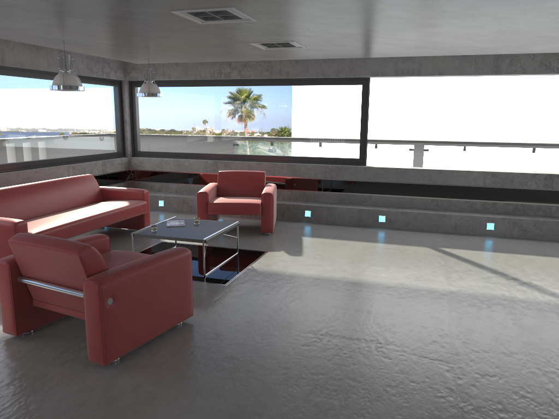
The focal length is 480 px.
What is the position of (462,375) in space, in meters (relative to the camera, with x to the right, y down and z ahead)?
(1.30, 1.18, 3.44)

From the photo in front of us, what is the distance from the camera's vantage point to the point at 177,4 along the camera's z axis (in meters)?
3.74

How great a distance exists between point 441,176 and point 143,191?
15.7ft

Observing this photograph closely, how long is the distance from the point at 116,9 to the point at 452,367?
151 inches

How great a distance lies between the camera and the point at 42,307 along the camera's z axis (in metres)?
3.93

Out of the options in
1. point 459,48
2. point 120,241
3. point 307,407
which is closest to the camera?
point 307,407

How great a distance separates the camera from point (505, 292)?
5081 mm

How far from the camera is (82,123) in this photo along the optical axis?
8.58 meters

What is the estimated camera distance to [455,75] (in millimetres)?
7636

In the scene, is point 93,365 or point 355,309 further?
point 355,309

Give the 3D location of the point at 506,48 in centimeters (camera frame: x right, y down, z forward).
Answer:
(280, -198, 595)

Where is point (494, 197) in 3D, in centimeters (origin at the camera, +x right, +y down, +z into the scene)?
(345, -20, 778)

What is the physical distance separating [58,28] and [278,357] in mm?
3838

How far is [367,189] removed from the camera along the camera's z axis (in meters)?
8.37

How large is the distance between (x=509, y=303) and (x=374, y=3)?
10.3 ft

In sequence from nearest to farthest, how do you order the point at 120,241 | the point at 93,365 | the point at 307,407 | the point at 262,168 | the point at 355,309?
the point at 307,407 → the point at 93,365 → the point at 355,309 → the point at 120,241 → the point at 262,168

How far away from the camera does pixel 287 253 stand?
21.2 ft

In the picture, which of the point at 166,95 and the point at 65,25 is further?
the point at 166,95

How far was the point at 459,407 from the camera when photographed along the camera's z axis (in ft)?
10.0

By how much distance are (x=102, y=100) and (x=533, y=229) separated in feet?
25.3

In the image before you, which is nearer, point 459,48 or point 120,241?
point 459,48

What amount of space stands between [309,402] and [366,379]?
495 millimetres

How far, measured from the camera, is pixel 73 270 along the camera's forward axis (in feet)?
11.4
